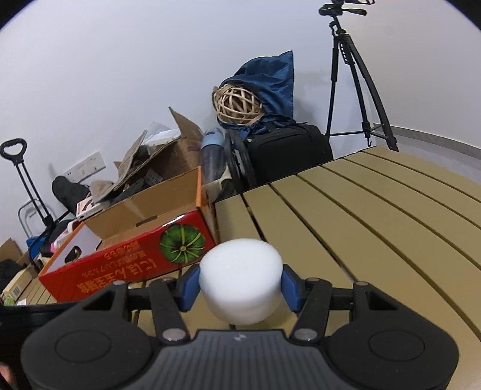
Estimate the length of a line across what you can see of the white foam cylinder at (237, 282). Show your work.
True size ≈ 4.6 cm
Edge pixels: (199, 282), (280, 282)
Size in the image = 280 − 199 = 81 px
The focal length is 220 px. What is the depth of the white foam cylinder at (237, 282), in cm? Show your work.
Distance from the camera = focal length × true size ÷ size in the image = 220 × 4.6 ÷ 81 = 12.5 cm
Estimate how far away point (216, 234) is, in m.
0.312
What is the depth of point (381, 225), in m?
0.227
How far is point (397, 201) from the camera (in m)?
0.250
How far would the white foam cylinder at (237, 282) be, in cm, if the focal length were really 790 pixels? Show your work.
Distance from the camera = focal length × true size ÷ size in the image = 790 × 4.6 ÷ 81 = 44.9 cm
